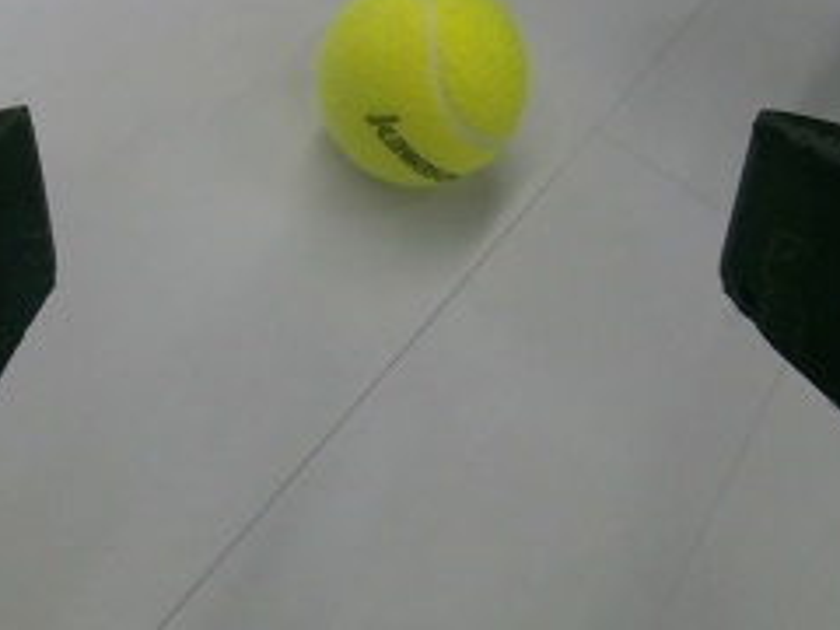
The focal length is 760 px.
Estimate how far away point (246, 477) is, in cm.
19.7
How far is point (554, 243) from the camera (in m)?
0.25
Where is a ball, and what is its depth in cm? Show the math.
Pixel: (425, 64)
Opposite edges: (320, 78), (526, 78)
Size in the image = 526 − 320 = 206 px
True size ≈ 6.1 cm
Distance = focal length × true size ÷ size in the image = 760 × 6.1 ÷ 206 = 22.5 cm
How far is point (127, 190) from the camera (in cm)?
24.6
